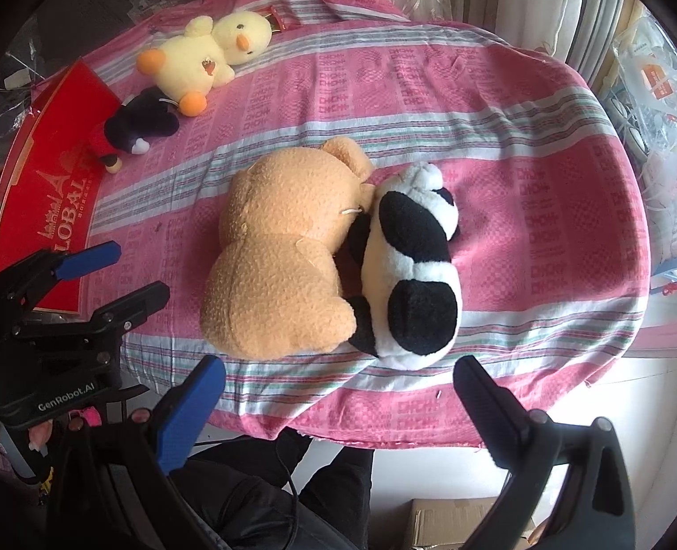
[request] Determine whether the spot at (541, 210) is positioned farther from the camera than the spot at (508, 408).
(A) No
(B) Yes
[reply] B
[request] From the camera, how far is the spot at (525, 198)?
(A) 50.1 cm
(B) 108.6 cm
(C) 23.1 cm
(D) 10.7 cm
[reply] C
[request] Looking at this photo, what's the depth of the spot at (373, 174)?
(A) 56.8 cm
(B) 27.4 cm
[reply] B
[request] what is distance of the spot at (537, 316) to the camera
(A) 127.6 cm
(B) 68.0 cm
(C) 36.2 cm
(D) 19.3 cm
[reply] D
[request] Looking at this photo, is the spot at (282, 291) or the spot at (523, 124) farther from where the picture was taken?
(A) the spot at (282, 291)
(B) the spot at (523, 124)
[reply] B
